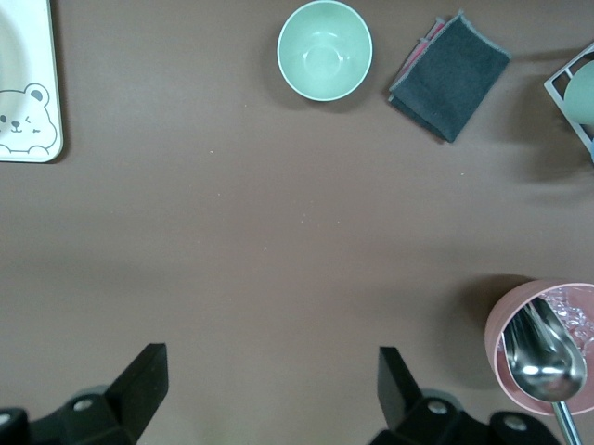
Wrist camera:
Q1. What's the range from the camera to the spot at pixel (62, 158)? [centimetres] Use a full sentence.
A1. From the lens, the spot at pixel (62, 158) is about 52.8 centimetres away.

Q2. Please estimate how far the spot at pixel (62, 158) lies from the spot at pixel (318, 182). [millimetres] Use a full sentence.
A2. The real-world distance between the spot at pixel (62, 158) and the spot at pixel (318, 182) is approximately 382 millimetres.

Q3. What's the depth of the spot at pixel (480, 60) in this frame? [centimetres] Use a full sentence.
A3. The camera sees the spot at pixel (480, 60) at a depth of 48.4 centimetres.

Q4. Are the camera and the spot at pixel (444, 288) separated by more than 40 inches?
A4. no

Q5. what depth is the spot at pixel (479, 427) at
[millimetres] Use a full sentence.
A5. From the lens, the spot at pixel (479, 427) is about 102 millimetres away.

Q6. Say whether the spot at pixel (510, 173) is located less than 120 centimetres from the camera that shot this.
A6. yes

